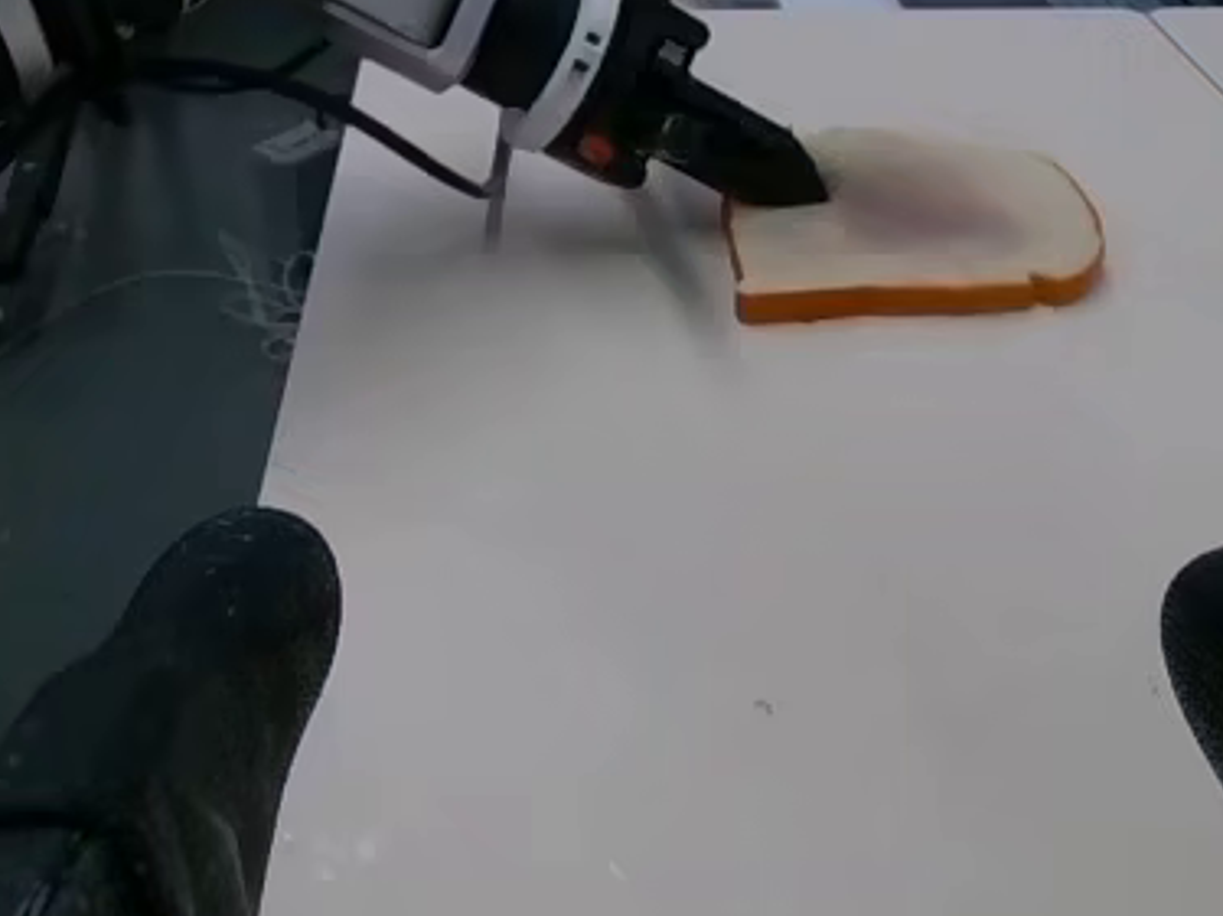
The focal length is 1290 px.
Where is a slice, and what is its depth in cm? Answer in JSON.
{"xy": [937, 223], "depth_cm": 45.9}
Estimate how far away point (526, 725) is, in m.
0.29
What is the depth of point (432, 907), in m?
0.26
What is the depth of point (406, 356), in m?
0.40
